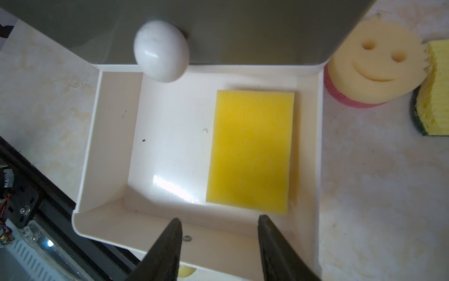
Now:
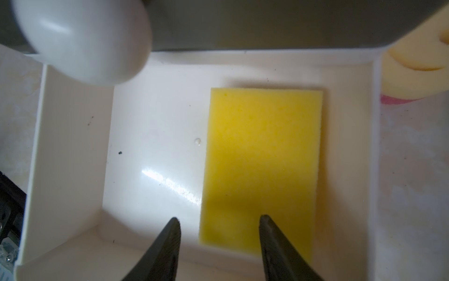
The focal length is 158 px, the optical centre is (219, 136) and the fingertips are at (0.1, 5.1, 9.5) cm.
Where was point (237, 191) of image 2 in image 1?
[234, 163]
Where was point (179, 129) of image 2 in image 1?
[192, 122]
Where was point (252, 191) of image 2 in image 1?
[245, 163]
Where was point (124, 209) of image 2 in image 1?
[145, 184]
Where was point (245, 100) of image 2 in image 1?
[241, 98]
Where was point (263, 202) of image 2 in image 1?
[253, 171]
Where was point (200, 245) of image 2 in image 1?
[206, 204]
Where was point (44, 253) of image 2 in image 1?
[90, 209]
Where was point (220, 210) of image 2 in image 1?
[222, 177]
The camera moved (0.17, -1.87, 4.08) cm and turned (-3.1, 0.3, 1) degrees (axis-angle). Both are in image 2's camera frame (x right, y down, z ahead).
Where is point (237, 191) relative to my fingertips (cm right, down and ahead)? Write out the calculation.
Same point in image 1: (234, 163)
Lens distortion: small
With the camera's turn undone = (234, 163) rotated by (3.1, -0.3, -1) degrees = (233, 154)
Shift in y = 154 - 191 = -37 px
Pixels from centre = 154 - 136 = 18 px
Depth = (focal length * move down - pixels from centre * move ahead) / shift = (158 * (-1.87) - 18 * 4.08) / (-37) = (-295.46 - 73.44) / (-37) = -368.9 / (-37) = 10.0 cm
Right of the camera ≈ 1.1 cm
Down from the camera ≈ 3.2 cm
From the fingertips = (right, down, depth) - fingertips = (1.1, 3.2, 10.0) - (0.1, 5.1, 9.5) = (1.0, -1.9, 0.5) cm
Between the fingers? maybe
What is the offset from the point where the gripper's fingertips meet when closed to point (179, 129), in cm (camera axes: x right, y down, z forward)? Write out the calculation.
Same point in image 1: (192, 122)
Lens distortion: small
With the camera's turn undone = (192, 122) rotated by (3.1, -0.3, -1) degrees = (191, 114)
Shift in y = 114 - 129 = -15 px
Pixels from centre = 114 - 136 = -22 px
Depth = (focal length * move down - pixels from centre * move ahead) / shift = (158 * (-1.87) - (-22) * 4.08) / (-15) = (-295.46 - (-89.76)) / (-15) = -205.7 / (-15) = 13.7 cm
Right of the camera = (x - centre x) * depth / focal length = (179 - 219) * 13.7 / 158 = -3.5 cm
Down from the camera = (y - centre y) * depth / focal length = (129 - 136) * 13.7 / 158 = -0.6 cm
From the fingertips = (right, down, depth) - fingertips = (-3.5, -0.6, 13.7) - (0.1, 5.1, 9.5) = (-3.6, -5.7, 4.2) cm
Between the fingers? no
